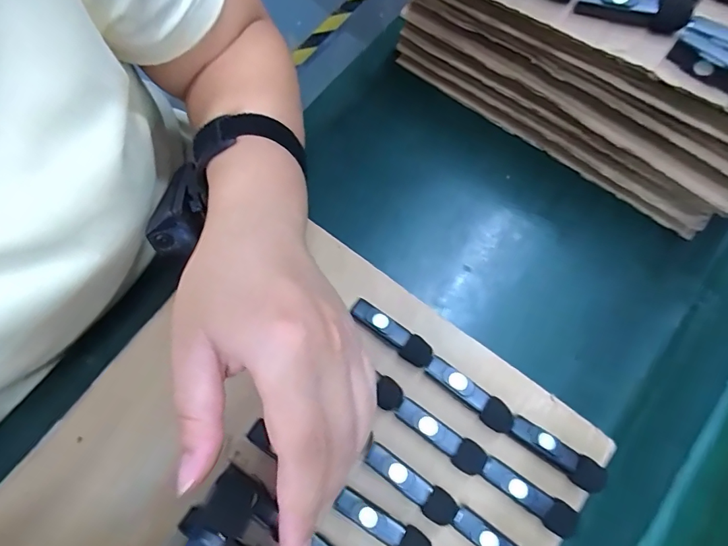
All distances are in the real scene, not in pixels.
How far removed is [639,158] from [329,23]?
1191mm

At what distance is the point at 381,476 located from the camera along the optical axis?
0.929ft

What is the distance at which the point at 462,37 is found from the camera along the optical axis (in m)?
0.351

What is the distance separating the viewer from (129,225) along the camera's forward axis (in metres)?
0.268

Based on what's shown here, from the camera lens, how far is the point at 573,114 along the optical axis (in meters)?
0.336

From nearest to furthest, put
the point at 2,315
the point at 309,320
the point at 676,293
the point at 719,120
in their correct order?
1. the point at 309,320
2. the point at 2,315
3. the point at 719,120
4. the point at 676,293

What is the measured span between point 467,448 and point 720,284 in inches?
9.58

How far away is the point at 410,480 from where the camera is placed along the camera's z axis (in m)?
0.278

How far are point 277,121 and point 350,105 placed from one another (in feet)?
0.463

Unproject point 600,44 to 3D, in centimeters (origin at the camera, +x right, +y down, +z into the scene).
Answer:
(14.8, -14.3, 27.6)

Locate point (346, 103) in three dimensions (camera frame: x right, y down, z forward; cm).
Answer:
(-1.6, -15.1, 39.3)

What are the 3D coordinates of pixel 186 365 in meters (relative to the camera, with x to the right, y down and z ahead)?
(-0.073, 0.038, 0.181)

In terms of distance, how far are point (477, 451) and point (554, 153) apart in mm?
255

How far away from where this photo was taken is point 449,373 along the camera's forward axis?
0.982 ft

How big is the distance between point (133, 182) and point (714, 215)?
41.1cm

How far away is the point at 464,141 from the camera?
40.2 centimetres

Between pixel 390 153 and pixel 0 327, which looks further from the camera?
pixel 390 153

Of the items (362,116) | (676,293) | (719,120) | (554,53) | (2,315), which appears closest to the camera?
(2,315)

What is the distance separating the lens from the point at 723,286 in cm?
34.7

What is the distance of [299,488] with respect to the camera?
158mm

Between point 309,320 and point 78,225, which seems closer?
point 309,320

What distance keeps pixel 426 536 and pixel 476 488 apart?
4.3cm

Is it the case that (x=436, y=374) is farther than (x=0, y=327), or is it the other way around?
(x=436, y=374)
